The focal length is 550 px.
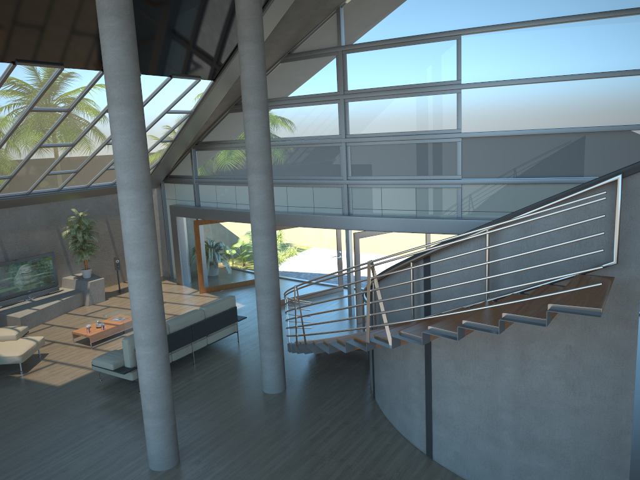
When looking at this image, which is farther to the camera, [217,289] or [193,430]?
[217,289]

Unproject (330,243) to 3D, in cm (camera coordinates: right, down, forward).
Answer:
(26, 9, 1400)

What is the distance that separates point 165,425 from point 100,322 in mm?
5927

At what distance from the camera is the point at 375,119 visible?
11.3 m

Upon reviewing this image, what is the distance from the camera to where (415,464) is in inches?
264

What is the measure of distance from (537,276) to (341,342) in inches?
83.0

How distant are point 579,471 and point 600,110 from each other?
6.48 m

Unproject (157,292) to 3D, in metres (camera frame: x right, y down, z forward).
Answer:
(-1.91, 0.62, 6.52)

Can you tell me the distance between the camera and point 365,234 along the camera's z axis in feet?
38.1

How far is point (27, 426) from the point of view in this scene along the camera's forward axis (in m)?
8.09

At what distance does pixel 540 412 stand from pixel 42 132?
31.4 ft

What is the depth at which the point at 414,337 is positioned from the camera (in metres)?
5.02

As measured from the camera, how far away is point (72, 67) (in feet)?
29.1

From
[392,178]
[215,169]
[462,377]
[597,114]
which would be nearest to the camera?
[462,377]

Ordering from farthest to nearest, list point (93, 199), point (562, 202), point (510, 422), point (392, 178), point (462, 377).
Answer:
point (93, 199)
point (392, 178)
point (462, 377)
point (510, 422)
point (562, 202)

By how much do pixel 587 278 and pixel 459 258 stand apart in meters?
1.45

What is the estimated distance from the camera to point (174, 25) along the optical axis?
909 centimetres

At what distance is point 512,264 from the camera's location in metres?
5.48

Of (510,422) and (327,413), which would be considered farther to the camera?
(327,413)

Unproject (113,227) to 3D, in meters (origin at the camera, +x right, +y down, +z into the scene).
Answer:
(-5.97, -0.37, 16.01)

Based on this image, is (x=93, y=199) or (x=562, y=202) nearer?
(x=562, y=202)

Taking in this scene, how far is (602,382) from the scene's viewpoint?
514 cm

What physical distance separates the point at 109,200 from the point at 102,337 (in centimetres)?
566
